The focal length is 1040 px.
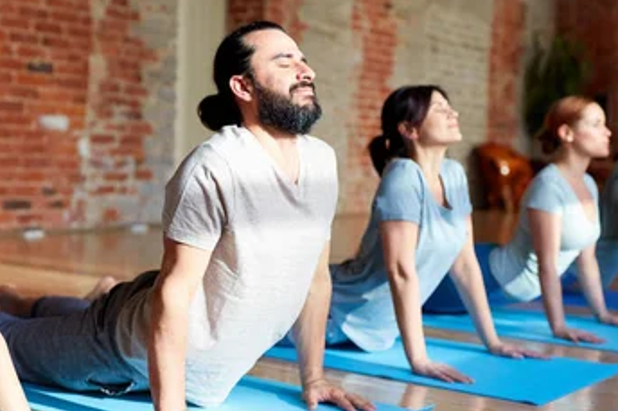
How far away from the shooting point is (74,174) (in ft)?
22.9

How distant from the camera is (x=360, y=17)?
31.9 ft

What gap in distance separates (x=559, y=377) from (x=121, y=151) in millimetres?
4931

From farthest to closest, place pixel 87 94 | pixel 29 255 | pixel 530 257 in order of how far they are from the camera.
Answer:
pixel 87 94 > pixel 29 255 > pixel 530 257

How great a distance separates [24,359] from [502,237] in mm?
5301

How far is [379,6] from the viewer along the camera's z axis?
999 cm

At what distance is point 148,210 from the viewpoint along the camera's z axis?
25.0 ft

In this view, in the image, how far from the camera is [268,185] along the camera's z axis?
223cm

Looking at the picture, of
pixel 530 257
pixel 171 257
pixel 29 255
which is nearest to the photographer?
pixel 171 257

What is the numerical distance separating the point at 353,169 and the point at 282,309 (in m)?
7.51

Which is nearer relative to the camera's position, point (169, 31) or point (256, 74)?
point (256, 74)

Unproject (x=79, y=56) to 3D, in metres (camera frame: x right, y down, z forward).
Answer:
(-1.56, -1.02, 6.97)

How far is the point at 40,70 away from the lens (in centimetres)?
669

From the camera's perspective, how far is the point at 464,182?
10.7 ft

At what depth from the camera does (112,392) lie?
2549 mm

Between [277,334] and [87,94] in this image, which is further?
[87,94]

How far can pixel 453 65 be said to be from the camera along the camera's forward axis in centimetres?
1128

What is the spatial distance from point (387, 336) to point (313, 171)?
114 cm

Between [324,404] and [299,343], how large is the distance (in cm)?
16

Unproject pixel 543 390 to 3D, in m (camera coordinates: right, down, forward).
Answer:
(0.62, 0.49, 2.78)

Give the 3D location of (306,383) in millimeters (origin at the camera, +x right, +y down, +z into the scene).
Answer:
(-7, 428, 2495)

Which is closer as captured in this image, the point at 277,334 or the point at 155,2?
the point at 277,334

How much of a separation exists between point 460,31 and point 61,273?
24.6ft
